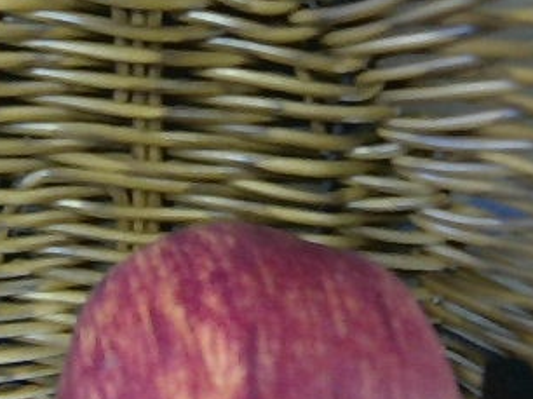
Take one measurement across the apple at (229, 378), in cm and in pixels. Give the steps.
True size ≈ 5.6 cm
Opposite edges: (61, 378), (453, 378)
Size in the image = 453 - 61 = 392 px
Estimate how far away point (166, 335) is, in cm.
10.9
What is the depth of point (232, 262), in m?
0.117
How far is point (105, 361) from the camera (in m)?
0.113
